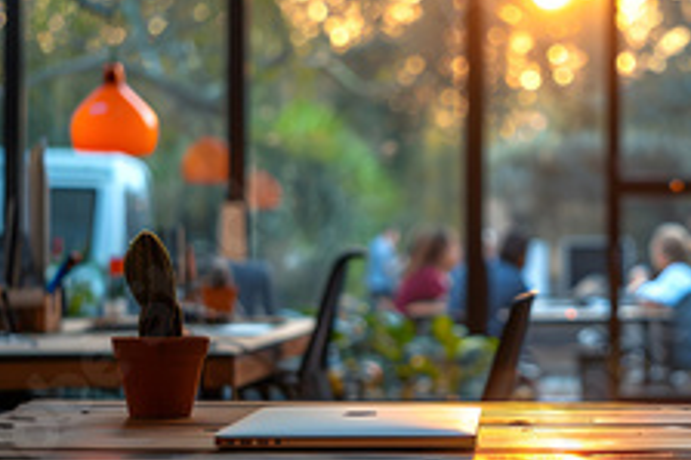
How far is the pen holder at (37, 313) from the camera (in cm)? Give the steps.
Opposite edges: (6, 310), (62, 310)
Actual size ≈ 17.4 cm
Size in the image = 62 − 6 = 56 px
Focal length ≈ 1450 px
Depth = focal length × actual size ÷ size in the image = 1450 × 17.4 ÷ 56 = 450.5 cm
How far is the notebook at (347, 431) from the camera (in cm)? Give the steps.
Opposite edges: (219, 430), (479, 430)
Actual size ≈ 29.2 cm
Size in the image = 479 − 219 = 260 px
Depth = focal length × actual size ÷ size in the image = 1450 × 29.2 ÷ 260 = 162.8 cm
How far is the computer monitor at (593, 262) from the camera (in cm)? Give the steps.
Opposite edges: (561, 257), (638, 257)
Actual size ≈ 35.9 cm
Size in the image = 638 − 561 = 77 px
Depth = focal length × actual size ÷ size in the image = 1450 × 35.9 ÷ 77 = 676.0 cm
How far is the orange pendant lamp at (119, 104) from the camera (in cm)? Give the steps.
Opposite edges: (114, 62), (114, 153)
Actual size ≈ 29.4 cm
Size in the image = 153 − 62 = 91 px
Depth = focal length × actual size ÷ size in the image = 1450 × 29.4 ÷ 91 = 468.5 cm
